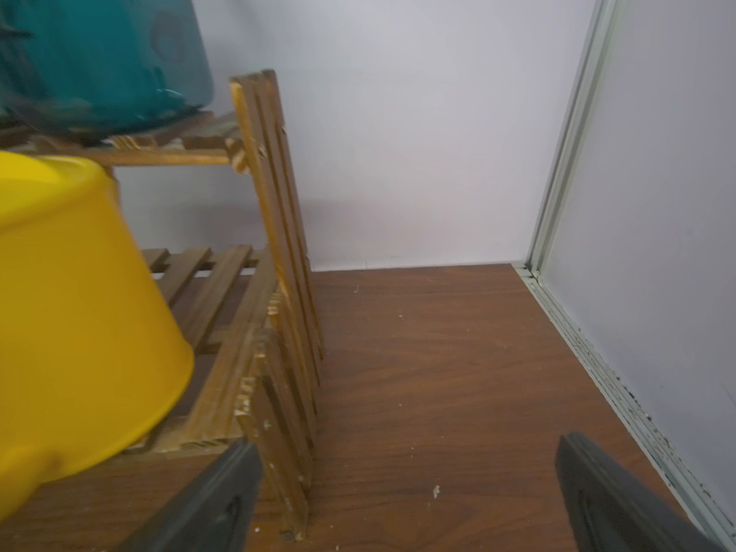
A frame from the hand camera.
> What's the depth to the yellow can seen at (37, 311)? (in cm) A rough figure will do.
Estimated at 13 cm.
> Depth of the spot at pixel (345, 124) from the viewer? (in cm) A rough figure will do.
Maybe 47 cm.
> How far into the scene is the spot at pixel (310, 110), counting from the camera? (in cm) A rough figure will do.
The spot at pixel (310, 110) sits about 46 cm away.
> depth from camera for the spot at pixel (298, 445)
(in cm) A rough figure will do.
The depth is 26 cm.
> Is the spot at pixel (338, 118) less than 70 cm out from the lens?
Yes.
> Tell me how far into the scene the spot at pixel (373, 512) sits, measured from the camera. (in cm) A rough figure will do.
It's about 27 cm away.
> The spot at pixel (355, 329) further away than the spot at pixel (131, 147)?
Yes.
